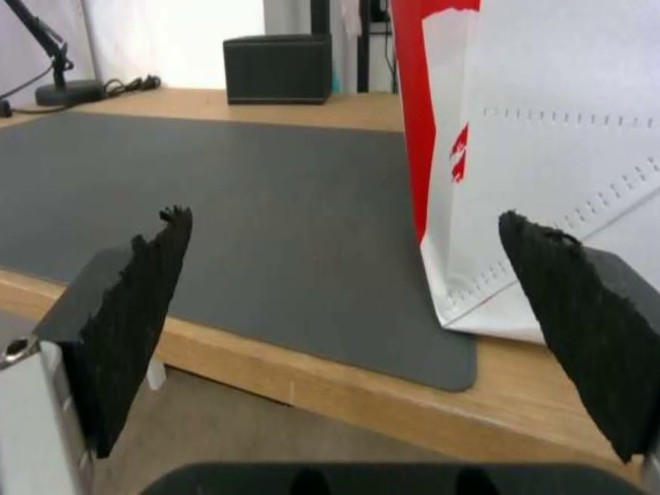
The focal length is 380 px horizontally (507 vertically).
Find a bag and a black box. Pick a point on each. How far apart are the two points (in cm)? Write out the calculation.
Bag: at (538, 55), depth ≈ 17.9 cm
Black box: at (274, 68), depth ≈ 73.4 cm
Difference across the image ≈ 25.0 cm
Depth difference = 73.4 − 17.9 = 55.5 cm
Straight-line distance = √(difference across the image² + depth difference²) = √(25.0² + 55.5²) = 60.9 cm
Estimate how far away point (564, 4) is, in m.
0.169
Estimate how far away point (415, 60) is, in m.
0.219
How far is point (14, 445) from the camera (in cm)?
6.0
